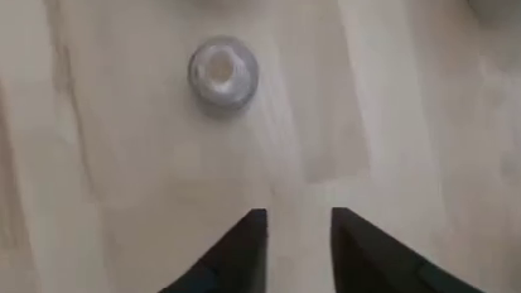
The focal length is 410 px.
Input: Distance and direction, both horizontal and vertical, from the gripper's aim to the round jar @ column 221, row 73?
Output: left 31 mm; up 17 mm
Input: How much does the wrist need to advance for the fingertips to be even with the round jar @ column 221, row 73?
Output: 130 mm
